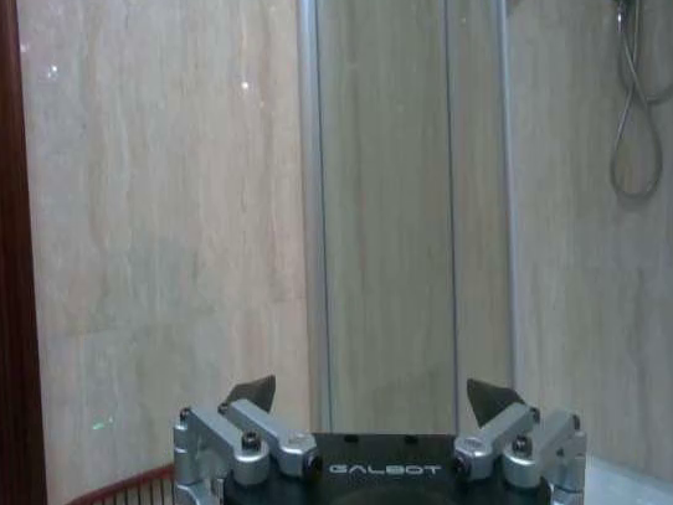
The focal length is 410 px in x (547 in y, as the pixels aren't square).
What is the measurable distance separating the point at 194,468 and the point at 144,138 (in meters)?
0.681

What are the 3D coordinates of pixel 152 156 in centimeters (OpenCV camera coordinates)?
(-33.6, -13.2, 75.5)

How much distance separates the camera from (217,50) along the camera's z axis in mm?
825

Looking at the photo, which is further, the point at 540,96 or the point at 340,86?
the point at 540,96

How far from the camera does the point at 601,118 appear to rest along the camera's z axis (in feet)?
3.877

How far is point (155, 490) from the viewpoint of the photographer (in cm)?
75.4

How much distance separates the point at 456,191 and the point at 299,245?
40.7cm

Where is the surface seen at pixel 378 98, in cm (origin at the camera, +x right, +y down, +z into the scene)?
(8.1, -22.2, 77.5)

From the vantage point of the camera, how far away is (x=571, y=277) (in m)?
1.265

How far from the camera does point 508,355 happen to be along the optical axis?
23.65 inches

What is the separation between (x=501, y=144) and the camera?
60.2cm

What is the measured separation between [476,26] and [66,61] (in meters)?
0.662

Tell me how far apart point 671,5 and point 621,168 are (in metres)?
0.330

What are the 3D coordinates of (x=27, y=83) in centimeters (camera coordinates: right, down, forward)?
(-48.5, -19.9, 65.8)

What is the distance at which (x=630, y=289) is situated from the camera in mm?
1136

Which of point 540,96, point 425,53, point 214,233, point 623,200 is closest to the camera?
point 425,53

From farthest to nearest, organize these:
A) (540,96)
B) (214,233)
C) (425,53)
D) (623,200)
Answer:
(540,96), (623,200), (214,233), (425,53)

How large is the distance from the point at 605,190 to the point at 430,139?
82.2 cm

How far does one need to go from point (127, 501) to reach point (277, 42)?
739 mm

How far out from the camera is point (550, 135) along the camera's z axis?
1302mm

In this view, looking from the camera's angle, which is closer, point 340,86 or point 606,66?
point 340,86

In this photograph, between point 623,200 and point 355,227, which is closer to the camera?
point 355,227

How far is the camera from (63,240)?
681 mm
